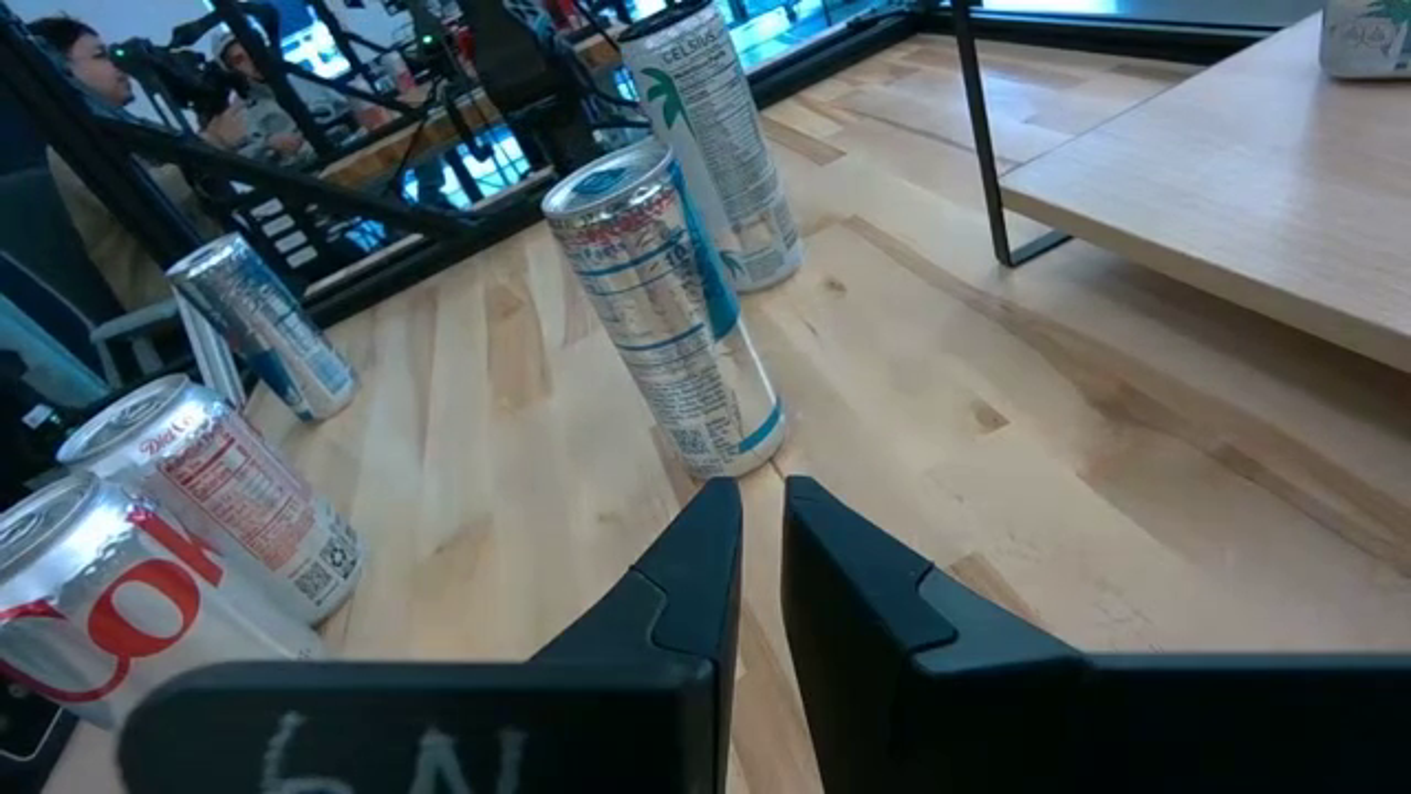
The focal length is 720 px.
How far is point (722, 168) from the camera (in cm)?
38.7
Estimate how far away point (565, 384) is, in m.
0.41
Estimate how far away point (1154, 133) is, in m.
0.31
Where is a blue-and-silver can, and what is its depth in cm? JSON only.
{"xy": [223, 276], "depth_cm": 47.4}
